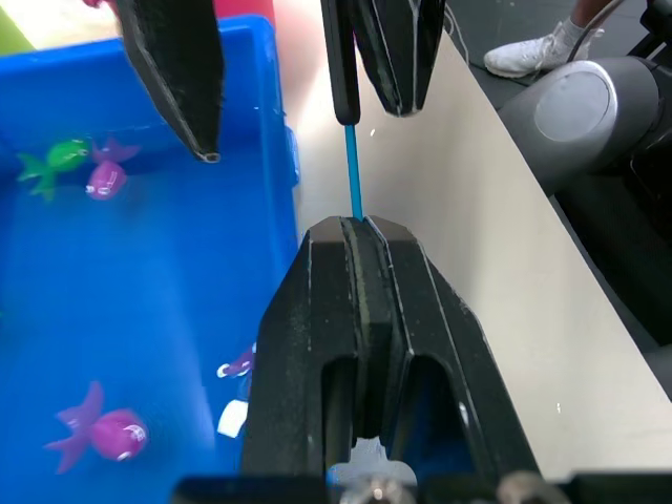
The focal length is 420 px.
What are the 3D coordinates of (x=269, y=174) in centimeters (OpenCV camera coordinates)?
(-2.5, -2.9, 16.5)

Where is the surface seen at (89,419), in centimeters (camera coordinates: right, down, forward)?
(-10.9, 7.7, 18.4)

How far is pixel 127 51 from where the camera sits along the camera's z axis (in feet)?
0.292

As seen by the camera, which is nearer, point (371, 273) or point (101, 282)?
point (371, 273)

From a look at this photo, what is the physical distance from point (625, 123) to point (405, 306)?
0.330 meters

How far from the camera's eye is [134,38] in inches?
3.38

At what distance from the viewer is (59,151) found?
0.764 ft

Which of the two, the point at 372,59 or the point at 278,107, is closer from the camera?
the point at 372,59

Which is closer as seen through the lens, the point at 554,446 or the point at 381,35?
the point at 381,35

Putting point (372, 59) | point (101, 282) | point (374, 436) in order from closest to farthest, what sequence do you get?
point (374, 436) < point (372, 59) < point (101, 282)

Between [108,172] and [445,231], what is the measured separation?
187mm

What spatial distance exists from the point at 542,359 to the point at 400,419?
6.26 inches

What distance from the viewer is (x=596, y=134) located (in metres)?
0.306

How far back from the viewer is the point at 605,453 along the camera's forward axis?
175 mm

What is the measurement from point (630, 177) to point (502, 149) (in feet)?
0.500

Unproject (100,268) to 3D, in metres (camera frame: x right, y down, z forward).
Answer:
(-0.126, 0.011, 0.224)

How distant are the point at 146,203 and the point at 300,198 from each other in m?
0.087

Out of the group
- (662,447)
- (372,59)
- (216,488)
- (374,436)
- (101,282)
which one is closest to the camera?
(216,488)

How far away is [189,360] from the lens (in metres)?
0.195

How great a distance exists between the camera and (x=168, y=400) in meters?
0.186

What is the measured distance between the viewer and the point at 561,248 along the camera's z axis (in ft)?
0.712

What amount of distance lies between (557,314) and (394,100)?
16.2cm

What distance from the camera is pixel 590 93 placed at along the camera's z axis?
0.998 ft
